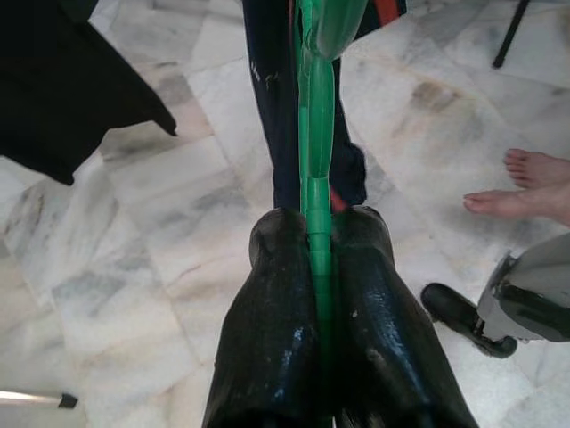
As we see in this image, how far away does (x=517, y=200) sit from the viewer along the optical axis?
25.47 inches

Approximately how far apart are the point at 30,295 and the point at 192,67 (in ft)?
2.414

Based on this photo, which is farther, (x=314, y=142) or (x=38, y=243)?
(x=38, y=243)

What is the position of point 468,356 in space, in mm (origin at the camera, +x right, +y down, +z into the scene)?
(349, 276, 696)

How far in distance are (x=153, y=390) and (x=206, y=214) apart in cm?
40.4

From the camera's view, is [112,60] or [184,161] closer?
[112,60]

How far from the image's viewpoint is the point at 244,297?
64mm

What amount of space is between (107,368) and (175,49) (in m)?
0.878

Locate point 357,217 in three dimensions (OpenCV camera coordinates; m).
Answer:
(0.016, 0.001, 0.085)

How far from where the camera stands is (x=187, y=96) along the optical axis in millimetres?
989

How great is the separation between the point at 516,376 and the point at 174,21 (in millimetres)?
1266

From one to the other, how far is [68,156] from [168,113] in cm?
28.4

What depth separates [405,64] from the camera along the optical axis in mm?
942

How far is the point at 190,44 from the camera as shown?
3.445ft

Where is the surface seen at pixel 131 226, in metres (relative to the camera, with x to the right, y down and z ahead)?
(-0.395, 0.030, 0.883)

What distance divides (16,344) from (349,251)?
104.9 cm

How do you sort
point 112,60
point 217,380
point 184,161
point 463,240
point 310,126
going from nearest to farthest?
point 217,380, point 310,126, point 112,60, point 463,240, point 184,161

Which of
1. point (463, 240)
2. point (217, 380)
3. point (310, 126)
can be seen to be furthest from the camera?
point (463, 240)

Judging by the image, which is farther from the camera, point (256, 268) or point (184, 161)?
point (184, 161)

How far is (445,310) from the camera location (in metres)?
0.706

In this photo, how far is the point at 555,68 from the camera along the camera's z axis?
2.907ft

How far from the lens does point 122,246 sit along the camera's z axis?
0.870 metres

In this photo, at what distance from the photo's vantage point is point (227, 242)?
2.754 feet
